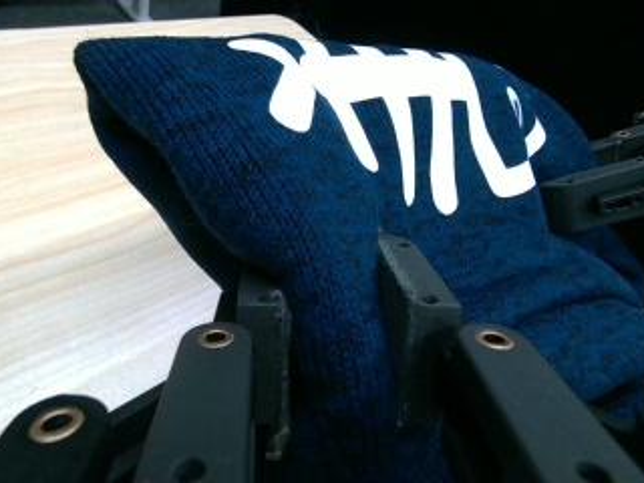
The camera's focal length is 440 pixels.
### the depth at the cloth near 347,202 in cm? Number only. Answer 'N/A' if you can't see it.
9.1

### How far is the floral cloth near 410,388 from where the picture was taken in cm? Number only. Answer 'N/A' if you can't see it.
N/A

